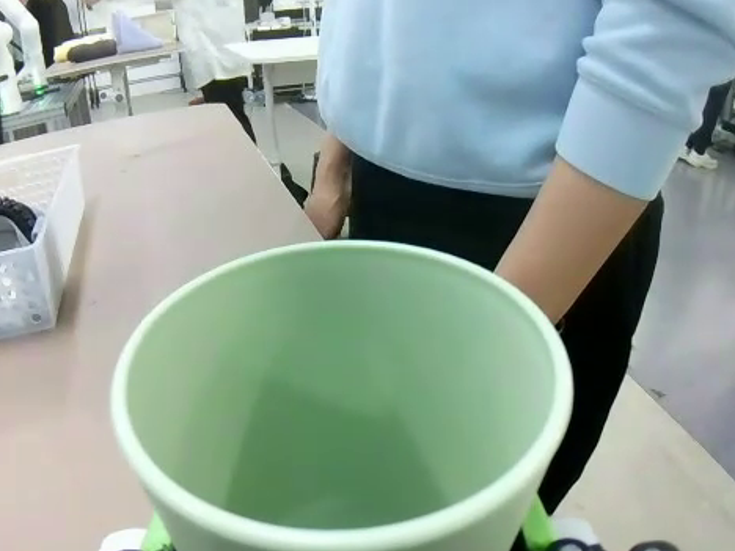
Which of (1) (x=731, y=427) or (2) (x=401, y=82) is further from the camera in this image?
(1) (x=731, y=427)

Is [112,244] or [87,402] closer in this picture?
[87,402]

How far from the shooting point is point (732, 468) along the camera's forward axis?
51.31 inches

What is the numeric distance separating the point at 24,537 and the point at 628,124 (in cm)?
39.7

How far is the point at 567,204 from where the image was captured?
1.101ft

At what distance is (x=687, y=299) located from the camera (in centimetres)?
205.7

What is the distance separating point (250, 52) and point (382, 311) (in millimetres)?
1698

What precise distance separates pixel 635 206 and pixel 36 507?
1.265 ft

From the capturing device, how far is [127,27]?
6.551 feet

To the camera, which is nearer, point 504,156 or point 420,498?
point 420,498

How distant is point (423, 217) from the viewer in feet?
1.539

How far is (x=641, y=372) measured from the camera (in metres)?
1.687

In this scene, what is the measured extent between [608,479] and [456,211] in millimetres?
1180

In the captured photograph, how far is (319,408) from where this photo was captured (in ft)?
0.497

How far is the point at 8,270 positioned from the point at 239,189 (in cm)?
32.1

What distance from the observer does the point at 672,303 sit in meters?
2.031

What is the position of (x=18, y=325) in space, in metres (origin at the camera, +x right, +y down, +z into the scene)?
(-0.266, 0.036, 0.373)

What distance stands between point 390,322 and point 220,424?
50 mm

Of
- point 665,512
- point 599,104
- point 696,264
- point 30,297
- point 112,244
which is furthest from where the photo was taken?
point 696,264

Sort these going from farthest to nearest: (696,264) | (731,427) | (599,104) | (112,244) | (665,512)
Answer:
(696,264)
(731,427)
(665,512)
(112,244)
(599,104)

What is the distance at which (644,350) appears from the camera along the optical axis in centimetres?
178.2

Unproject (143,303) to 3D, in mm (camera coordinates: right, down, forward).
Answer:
(-174, 21, 418)

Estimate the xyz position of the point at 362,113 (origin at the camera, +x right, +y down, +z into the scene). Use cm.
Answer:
(-0.3, -13.2, 45.0)
